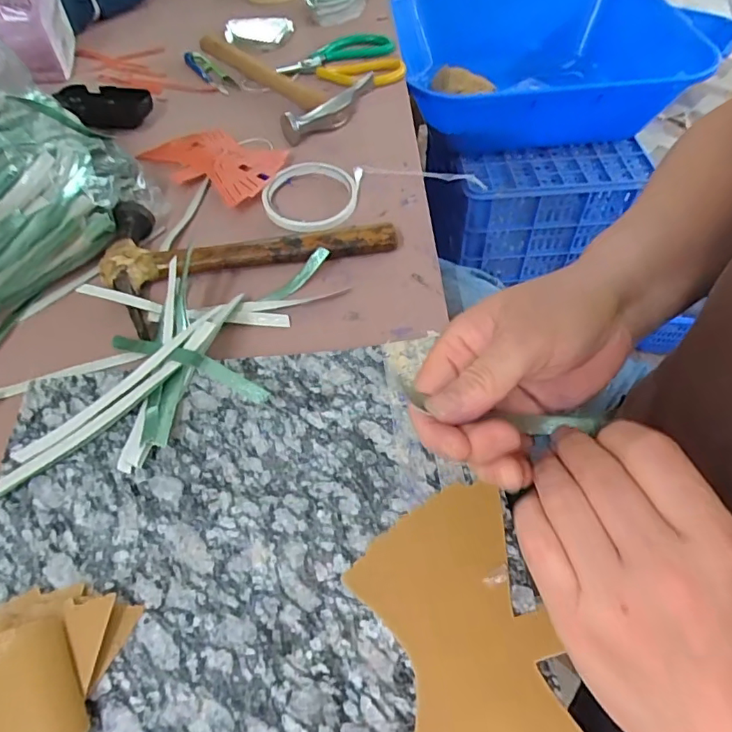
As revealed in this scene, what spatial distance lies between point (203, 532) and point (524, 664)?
17.9 centimetres

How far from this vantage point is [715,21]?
185.6 centimetres

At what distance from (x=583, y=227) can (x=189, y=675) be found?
112.4 cm

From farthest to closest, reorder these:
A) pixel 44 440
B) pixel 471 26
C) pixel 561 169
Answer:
pixel 471 26 > pixel 561 169 > pixel 44 440

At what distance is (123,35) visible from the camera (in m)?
0.709

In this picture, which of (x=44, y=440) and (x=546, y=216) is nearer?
(x=44, y=440)

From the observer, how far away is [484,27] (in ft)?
3.977

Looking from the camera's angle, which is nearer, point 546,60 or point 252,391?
point 252,391

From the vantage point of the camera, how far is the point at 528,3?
119.4 centimetres

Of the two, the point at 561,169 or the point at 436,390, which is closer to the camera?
the point at 436,390

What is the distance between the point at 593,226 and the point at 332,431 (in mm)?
1005

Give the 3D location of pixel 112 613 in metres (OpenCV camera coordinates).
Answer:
(-0.128, 0.125, 0.259)

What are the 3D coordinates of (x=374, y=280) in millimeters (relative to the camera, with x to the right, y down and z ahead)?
(7, -70, 421)

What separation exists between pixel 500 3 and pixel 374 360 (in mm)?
1271

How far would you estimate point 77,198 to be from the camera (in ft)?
1.311

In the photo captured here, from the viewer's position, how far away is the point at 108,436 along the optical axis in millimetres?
325

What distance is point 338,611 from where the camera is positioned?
262 millimetres

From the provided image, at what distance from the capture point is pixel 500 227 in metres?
1.100

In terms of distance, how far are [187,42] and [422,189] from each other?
17.26 inches

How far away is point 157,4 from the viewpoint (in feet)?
2.488

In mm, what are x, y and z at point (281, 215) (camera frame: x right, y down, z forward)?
(-77, -139, 474)

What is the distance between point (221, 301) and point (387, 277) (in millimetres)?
135

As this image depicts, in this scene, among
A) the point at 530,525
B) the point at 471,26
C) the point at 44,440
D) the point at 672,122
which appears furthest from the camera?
the point at 672,122
